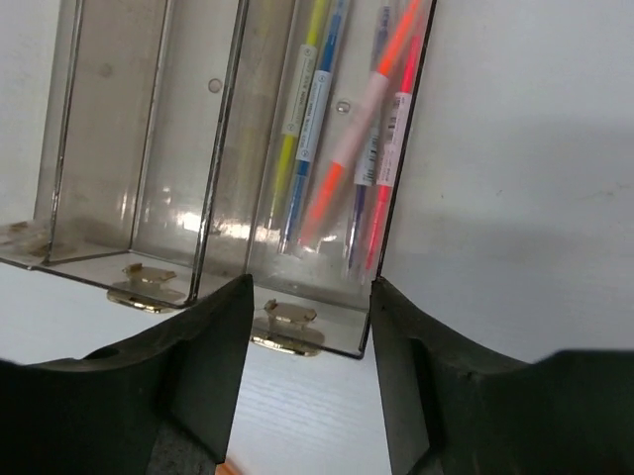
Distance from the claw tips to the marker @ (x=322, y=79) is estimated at twelve centimetres.
